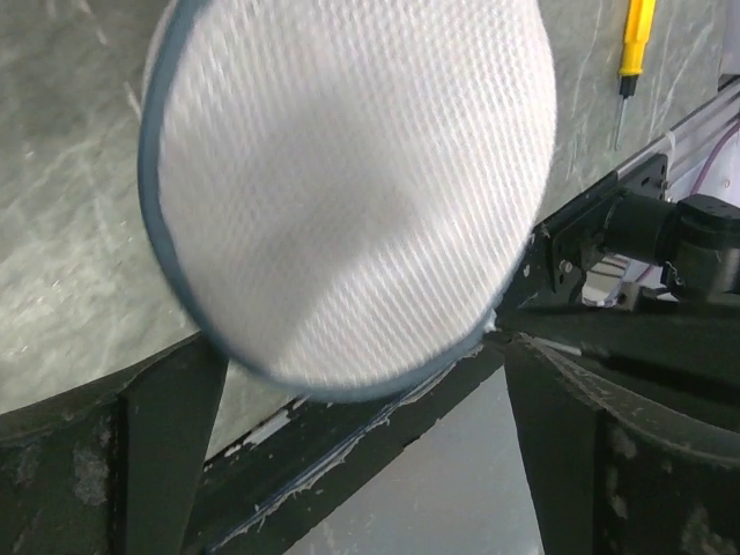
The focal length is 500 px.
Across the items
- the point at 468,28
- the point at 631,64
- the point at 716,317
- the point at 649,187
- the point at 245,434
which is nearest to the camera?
the point at 468,28

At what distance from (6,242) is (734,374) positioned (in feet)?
0.975

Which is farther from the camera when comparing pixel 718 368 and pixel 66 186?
pixel 66 186

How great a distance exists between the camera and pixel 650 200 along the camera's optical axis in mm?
465

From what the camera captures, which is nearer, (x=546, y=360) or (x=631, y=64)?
(x=546, y=360)

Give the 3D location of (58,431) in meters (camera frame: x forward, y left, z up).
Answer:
(0.075, 0.046, -0.023)

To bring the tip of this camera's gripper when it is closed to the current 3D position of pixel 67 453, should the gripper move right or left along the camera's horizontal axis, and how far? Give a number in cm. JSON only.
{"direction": "left", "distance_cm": 4.4}

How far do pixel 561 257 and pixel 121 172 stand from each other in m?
0.377

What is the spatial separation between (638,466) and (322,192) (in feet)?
0.344

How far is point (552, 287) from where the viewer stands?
18.99 inches

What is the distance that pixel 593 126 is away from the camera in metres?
0.448

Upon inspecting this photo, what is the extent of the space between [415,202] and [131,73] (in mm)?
153

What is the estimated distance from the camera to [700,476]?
5.6cm

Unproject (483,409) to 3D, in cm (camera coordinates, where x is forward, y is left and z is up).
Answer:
(48.4, -11.2, -13.0)

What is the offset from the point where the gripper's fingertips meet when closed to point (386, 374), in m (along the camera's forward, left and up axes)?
(0.030, -0.008, -0.016)

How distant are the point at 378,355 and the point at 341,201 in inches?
2.26

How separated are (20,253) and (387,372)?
0.177m

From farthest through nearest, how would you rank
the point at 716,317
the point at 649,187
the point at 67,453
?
the point at 649,187
the point at 716,317
the point at 67,453

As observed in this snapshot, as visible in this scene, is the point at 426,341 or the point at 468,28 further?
the point at 426,341

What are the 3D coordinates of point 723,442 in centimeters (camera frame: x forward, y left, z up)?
(6.8, -5.0, -2.3)

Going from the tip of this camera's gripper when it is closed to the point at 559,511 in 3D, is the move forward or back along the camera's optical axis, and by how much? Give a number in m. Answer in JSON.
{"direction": "back", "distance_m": 0.047}

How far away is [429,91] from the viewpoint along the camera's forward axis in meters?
0.161

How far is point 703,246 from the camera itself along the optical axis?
1.298ft

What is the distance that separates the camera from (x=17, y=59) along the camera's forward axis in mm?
205

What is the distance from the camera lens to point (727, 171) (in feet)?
2.122

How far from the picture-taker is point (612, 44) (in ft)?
1.396

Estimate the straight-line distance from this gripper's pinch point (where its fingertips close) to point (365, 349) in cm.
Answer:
2.3
